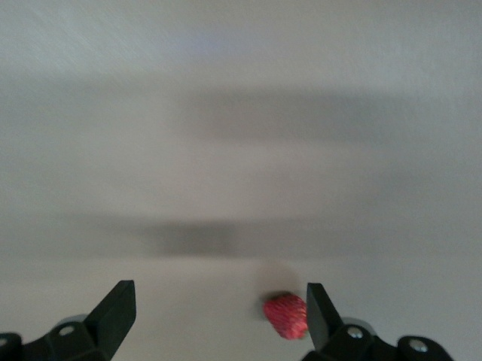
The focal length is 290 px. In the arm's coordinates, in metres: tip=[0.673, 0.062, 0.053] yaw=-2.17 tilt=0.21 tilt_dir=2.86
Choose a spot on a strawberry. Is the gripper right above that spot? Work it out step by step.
Strawberry: pixel (285, 310)
Where the gripper would land: (222, 239)
Gap right in the picture ≈ 0.046 m
Gap up in the picture ≈ -0.056 m
Picture right, in the arm's axes = (cos(yaw), sin(yaw)) = (cos(-2.17), sin(-2.17)) = (-0.564, -0.826)
Picture up, in the arm's axes = (-sin(yaw), cos(yaw)) = (0.826, -0.564)
Move = gap right · picture right + gap up · picture up = 0.046 · (-0.564, -0.826) + (-0.056) · (0.826, -0.564) = (-0.072, -0.006) m
Target = tip + move = (0.673, 0.062) + (-0.072, -0.006) = (0.601, 0.056) m
Length of the move = √((-0.072)² + (-0.006)²) = 0.072 m
Lined up (within 0.02 m)? 0.072 ≥ 0.02, so no
